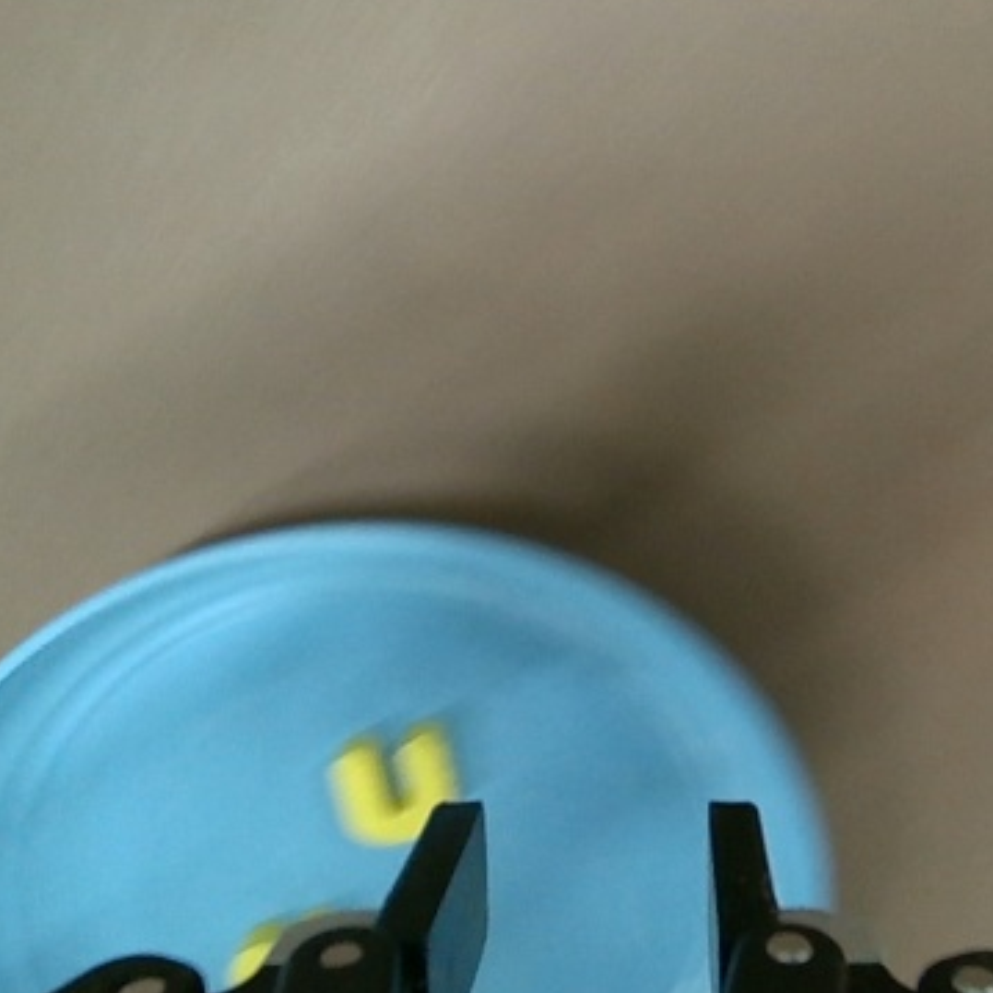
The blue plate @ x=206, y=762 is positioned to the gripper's left.
